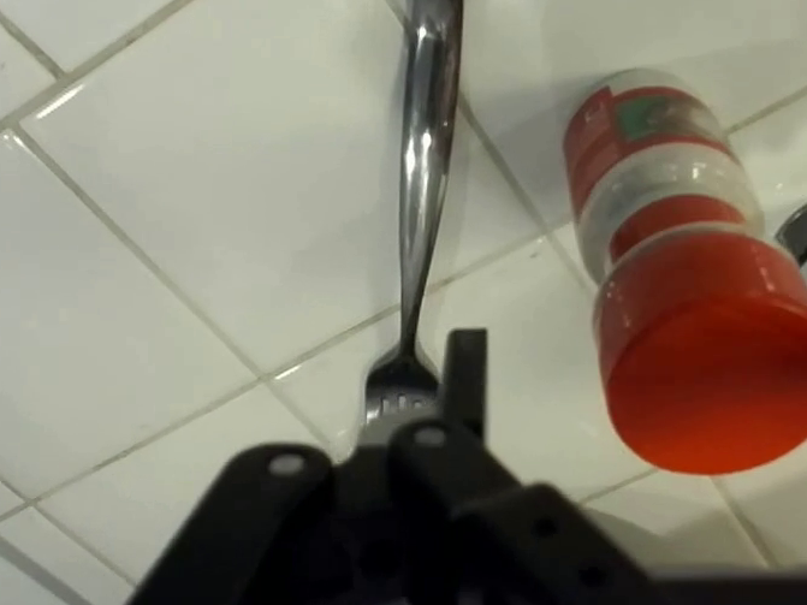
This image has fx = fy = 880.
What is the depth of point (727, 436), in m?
0.16
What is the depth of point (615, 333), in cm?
15.9
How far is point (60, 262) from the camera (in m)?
0.27
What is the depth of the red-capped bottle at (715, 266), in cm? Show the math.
Physical size ≈ 3.6 cm
Edges: (597, 287), (788, 254)
Size in pixels = sqrt((788 - 597)^2 + (287 - 254)^2) = 194 px
Depth = focal length * physical size / size in pixels = 880 * 3.6 / 194 = 16.3 cm
